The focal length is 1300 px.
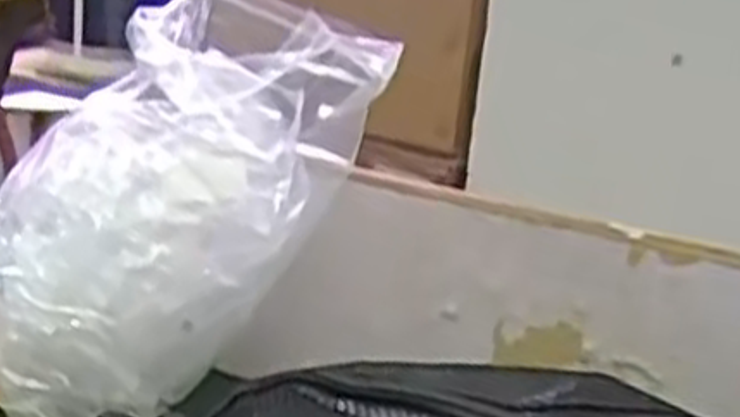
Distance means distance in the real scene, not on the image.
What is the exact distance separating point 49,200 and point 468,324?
0.720 ft

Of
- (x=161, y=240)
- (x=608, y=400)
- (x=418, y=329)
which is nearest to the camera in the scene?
(x=608, y=400)

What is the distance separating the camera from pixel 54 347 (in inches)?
23.73

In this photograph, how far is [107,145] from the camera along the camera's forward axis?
62.7 centimetres

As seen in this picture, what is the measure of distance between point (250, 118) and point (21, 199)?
0.123 m

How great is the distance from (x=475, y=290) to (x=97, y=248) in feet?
0.618

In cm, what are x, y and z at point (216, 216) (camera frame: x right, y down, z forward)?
(-7.2, 0.4, 60.5)

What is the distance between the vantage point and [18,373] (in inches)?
23.85

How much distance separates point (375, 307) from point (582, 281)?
0.393 feet

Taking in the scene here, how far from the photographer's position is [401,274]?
676 millimetres

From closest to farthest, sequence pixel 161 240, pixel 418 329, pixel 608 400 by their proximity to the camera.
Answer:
pixel 608 400, pixel 161 240, pixel 418 329

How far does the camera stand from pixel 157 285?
0.613m

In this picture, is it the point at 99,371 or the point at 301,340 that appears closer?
the point at 99,371

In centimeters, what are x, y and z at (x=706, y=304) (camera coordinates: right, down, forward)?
(15.4, 4.4, 60.4)

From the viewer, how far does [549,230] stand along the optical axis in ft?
2.047

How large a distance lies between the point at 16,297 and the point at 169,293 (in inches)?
2.84

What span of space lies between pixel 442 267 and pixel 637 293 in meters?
0.100

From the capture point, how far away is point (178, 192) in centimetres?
60.1

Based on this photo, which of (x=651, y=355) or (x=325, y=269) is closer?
(x=651, y=355)

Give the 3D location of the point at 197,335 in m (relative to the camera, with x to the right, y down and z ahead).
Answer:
(-0.084, 0.062, 0.633)

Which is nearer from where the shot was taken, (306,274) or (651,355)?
(651,355)

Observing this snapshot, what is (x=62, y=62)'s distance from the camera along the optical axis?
1753mm

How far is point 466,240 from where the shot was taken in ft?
2.143
